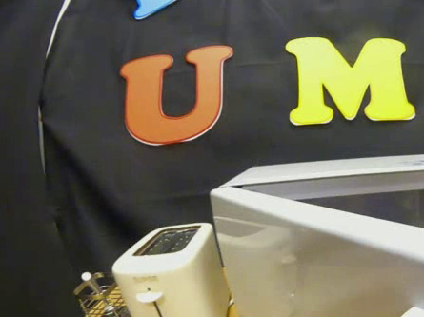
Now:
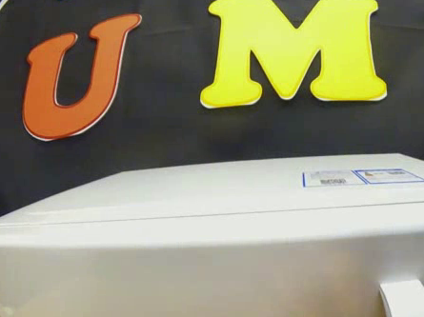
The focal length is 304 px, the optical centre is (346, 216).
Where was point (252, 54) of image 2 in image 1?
[323, 86]
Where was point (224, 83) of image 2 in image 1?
[306, 107]
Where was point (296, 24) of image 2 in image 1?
[351, 63]
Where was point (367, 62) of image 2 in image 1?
[401, 92]
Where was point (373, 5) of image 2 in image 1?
[402, 47]
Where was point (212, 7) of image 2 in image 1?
[288, 46]
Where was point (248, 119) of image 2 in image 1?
[323, 132]
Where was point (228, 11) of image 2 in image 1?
[301, 51]
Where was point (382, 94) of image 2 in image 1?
[412, 115]
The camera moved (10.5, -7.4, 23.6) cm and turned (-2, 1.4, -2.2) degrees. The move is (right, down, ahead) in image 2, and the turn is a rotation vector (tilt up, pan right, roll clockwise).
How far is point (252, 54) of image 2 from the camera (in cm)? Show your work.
Match in image 1: (323, 86)
Lens distortion: too large to triangulate
Depth ~ 45.3 cm
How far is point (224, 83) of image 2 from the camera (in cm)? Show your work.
Match in image 1: (306, 107)
Lens distortion: too large to triangulate
Depth ~ 45.0 cm
